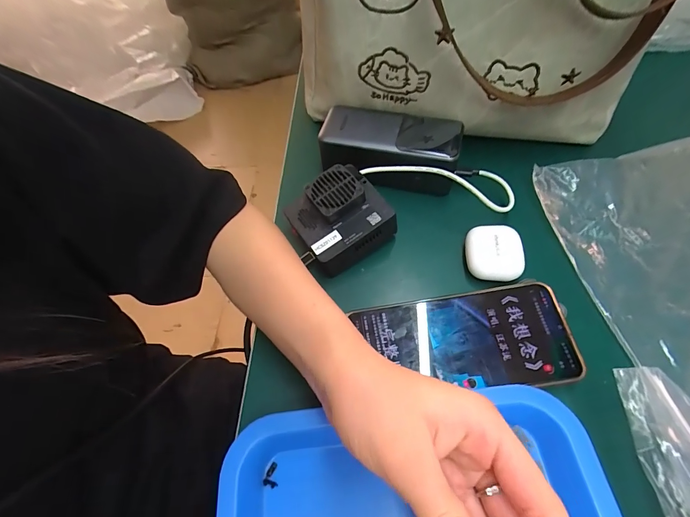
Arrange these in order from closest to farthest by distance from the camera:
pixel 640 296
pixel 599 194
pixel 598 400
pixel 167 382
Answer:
pixel 598 400, pixel 640 296, pixel 599 194, pixel 167 382

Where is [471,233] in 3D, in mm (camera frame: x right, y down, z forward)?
(109, -21, 302)

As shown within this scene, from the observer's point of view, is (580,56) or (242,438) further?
(580,56)

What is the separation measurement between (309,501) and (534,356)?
184mm

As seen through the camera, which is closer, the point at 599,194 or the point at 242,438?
the point at 242,438

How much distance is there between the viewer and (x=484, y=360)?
254 millimetres

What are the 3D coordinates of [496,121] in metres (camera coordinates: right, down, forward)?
(0.146, -0.132, 0.340)

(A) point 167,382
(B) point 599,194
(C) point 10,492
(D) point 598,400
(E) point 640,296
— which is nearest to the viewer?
(C) point 10,492

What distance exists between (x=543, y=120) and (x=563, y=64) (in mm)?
49

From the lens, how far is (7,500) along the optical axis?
0.595ft

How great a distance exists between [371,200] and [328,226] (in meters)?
0.043

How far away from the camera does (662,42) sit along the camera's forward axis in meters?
0.432

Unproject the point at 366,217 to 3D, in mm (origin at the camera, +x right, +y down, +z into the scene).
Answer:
(18, -35, 295)

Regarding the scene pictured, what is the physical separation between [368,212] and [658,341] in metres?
0.238

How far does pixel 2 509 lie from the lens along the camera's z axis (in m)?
0.179

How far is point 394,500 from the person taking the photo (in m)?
0.231

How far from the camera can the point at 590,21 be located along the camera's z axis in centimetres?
26.4

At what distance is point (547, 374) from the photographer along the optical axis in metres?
0.245

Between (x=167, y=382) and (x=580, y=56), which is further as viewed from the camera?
(x=167, y=382)

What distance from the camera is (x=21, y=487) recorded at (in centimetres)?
18.9

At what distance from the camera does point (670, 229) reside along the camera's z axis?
309 mm

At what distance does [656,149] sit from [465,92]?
0.640ft

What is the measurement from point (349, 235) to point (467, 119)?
0.175 meters
